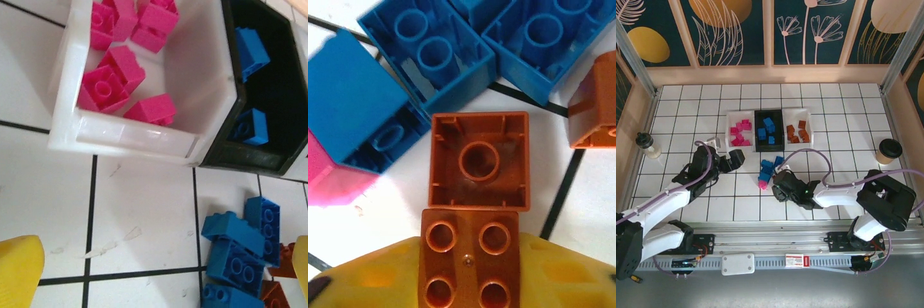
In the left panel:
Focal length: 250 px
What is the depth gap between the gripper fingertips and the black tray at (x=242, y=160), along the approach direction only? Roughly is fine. 14 centimetres
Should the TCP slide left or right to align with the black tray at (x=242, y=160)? Right
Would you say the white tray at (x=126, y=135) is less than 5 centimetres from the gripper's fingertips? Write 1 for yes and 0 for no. 0
